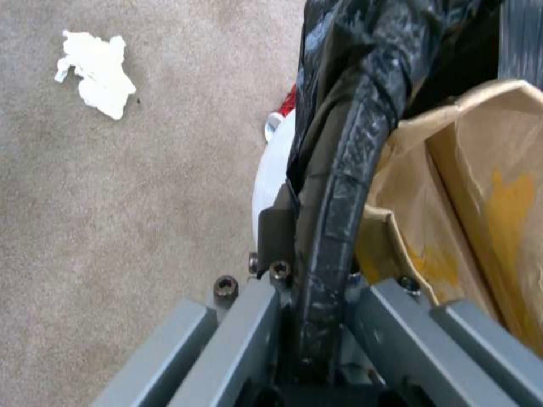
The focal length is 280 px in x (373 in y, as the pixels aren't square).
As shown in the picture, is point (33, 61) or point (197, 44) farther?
point (197, 44)

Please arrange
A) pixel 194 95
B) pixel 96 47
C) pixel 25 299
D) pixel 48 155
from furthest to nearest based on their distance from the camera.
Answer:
pixel 194 95
pixel 96 47
pixel 48 155
pixel 25 299

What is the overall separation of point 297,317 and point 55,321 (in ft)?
1.315

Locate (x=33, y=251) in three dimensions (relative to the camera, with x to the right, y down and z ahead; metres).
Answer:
(-0.305, 0.049, 0.350)

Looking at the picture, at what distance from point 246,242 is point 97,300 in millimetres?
240

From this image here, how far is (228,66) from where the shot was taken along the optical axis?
557 millimetres

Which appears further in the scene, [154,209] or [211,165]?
[211,165]

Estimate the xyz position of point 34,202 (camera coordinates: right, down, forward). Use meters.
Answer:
(-0.311, 0.002, 0.359)

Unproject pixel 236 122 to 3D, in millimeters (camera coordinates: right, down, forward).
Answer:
(-69, -115, 543)

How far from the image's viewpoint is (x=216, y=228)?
0.485 m

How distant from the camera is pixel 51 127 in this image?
0.381 meters

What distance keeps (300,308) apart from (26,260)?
1.360 ft

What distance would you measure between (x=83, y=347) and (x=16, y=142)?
0.220 m

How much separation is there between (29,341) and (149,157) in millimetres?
235

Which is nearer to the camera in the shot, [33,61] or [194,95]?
[33,61]

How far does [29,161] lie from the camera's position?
36.3cm

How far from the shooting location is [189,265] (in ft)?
1.477

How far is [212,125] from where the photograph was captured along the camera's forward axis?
51.6 centimetres

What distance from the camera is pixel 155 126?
45.9 cm

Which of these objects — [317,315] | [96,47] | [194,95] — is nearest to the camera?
[317,315]

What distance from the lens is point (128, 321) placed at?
0.391 metres

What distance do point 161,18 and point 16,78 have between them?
0.754 ft

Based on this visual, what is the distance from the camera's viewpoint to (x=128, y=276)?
0.401m
